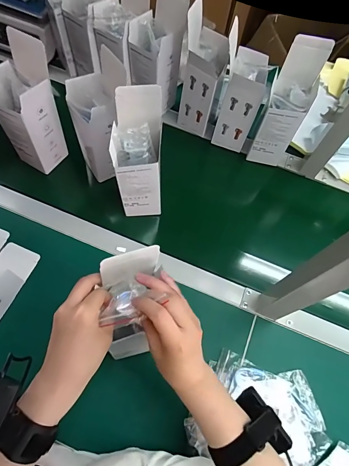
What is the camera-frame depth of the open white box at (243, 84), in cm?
62.6
